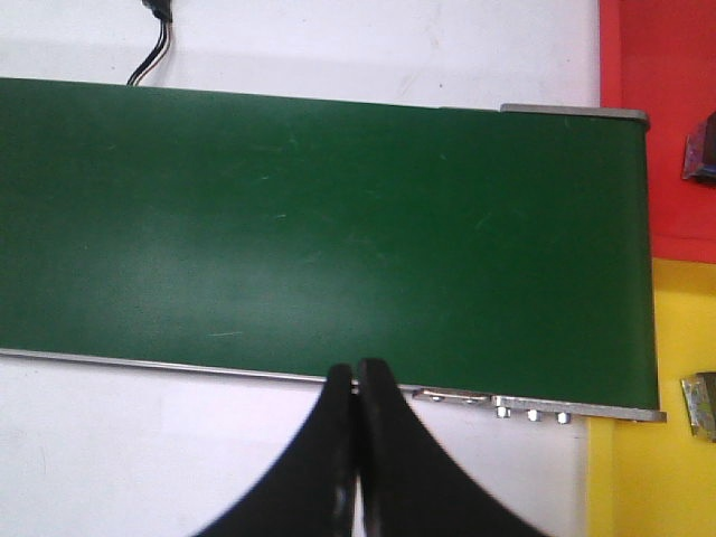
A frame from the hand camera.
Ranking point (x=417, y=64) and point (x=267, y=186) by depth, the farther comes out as point (x=417, y=64).
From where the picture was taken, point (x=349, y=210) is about 11.2 inches away.
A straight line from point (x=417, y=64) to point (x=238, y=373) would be 9.7 inches long.
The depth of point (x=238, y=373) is 10.4 inches.
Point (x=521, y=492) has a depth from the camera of 12.2 inches.
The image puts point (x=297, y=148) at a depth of 11.6 inches.
